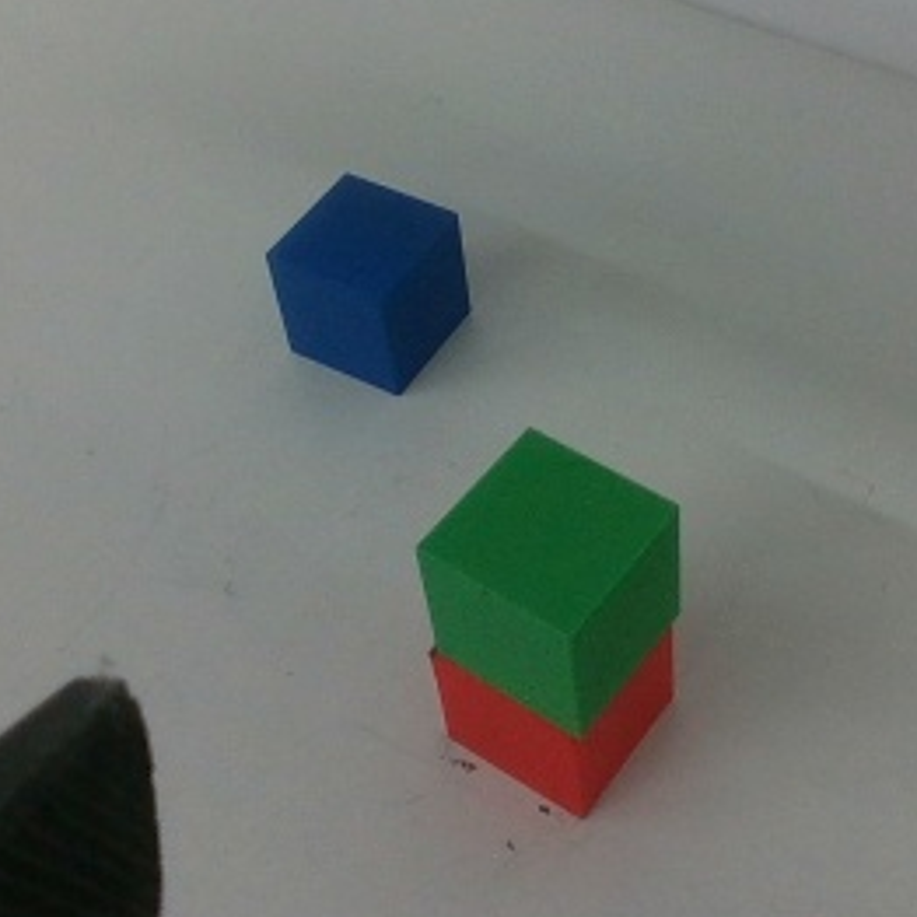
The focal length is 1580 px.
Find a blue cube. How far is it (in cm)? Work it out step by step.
Position in the image: (369, 281)
Edges: (278, 245), (463, 319)
Size in the image = sqrt((463 - 278)^2 + (319 - 245)^2) = 199 px
Physical size: about 7.4 cm
Depth = focal length * physical size / size in the image = 1580 * 7.4 / 199 = 58.8 cm
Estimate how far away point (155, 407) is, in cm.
57.5
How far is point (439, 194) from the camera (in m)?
0.642
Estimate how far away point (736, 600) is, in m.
0.511
